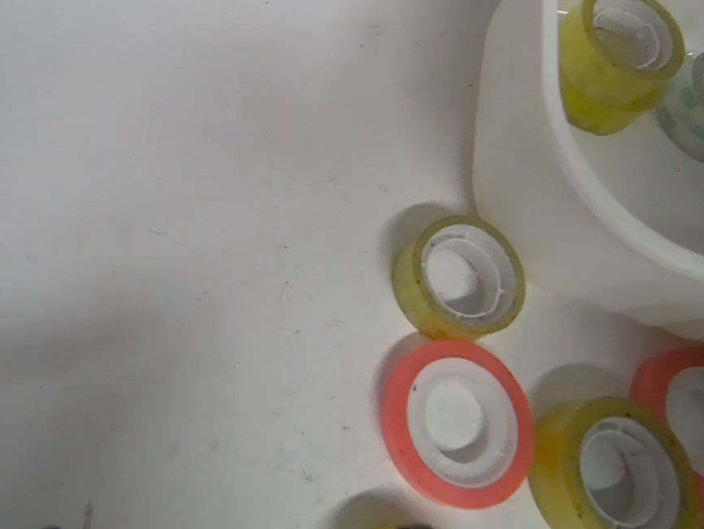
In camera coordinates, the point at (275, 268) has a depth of 204 mm.
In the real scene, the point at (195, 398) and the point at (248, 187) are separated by 78 mm, point to point.
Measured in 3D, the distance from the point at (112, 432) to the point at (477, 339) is 128 mm.
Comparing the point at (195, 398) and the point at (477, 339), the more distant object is the point at (477, 339).
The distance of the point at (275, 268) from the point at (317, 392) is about 44 mm.
